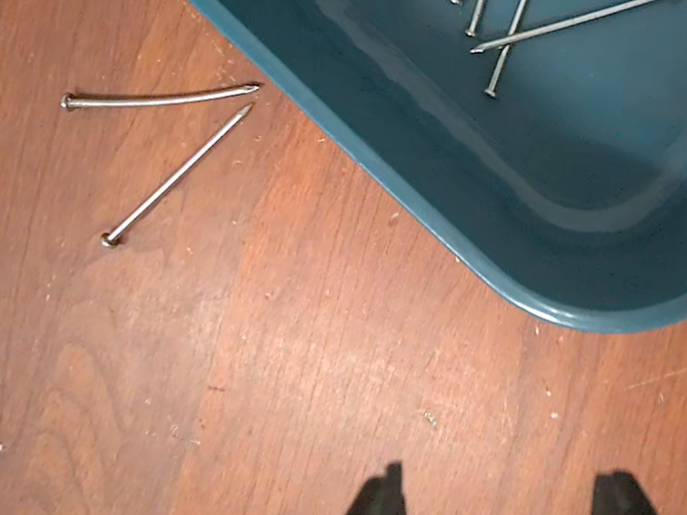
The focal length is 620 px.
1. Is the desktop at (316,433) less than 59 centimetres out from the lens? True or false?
true
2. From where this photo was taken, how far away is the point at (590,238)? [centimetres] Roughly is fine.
Around 20 centimetres.
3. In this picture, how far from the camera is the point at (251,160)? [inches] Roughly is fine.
10 inches or so.
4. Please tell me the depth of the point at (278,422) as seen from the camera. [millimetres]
Somewhere near 257 millimetres.
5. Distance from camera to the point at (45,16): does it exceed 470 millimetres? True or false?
false
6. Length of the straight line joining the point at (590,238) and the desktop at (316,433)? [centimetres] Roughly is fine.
About 12 centimetres apart.
